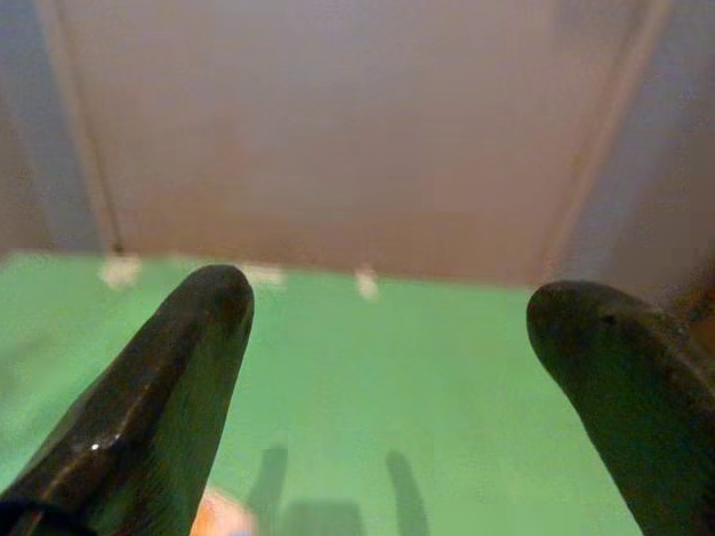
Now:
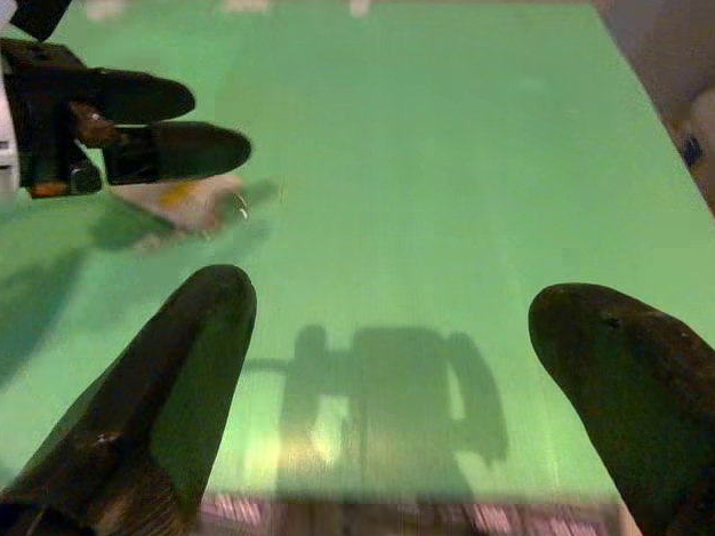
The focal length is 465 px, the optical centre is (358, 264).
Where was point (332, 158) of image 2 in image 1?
[346, 485]
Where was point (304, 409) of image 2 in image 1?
out of view
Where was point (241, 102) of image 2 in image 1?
[247, 400]
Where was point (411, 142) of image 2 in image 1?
[428, 464]
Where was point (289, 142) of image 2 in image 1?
[298, 459]
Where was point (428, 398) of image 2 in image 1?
out of view
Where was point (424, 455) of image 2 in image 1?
out of view
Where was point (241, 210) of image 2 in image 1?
out of view
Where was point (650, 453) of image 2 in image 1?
on the gripper
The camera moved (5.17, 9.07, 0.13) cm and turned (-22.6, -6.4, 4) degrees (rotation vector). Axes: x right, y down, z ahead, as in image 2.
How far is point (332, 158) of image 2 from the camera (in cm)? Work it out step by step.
Same point in image 1: (346, 485)
Lens distortion: small
Corrected for the turn = (346, 485) rotated by (22.6, 6.4, -4) degrees = (405, 286)
Disparity in y = 286 - 158 = 128 px
Pixels from centre = 286 - 264 = 22 px
Depth = (focal length * move down - pixels from centre * move ahead) / disparity = (465 * 9.07 - 22 * 0.13) / 128 = (4217.55 - 2.86) / 128 = 4214.69 / 128 = 32.9 cm
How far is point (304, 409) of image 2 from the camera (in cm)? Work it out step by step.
Same point in image 1: out of view, so can't triangulate
Depth by eye ~ 22.9 cm
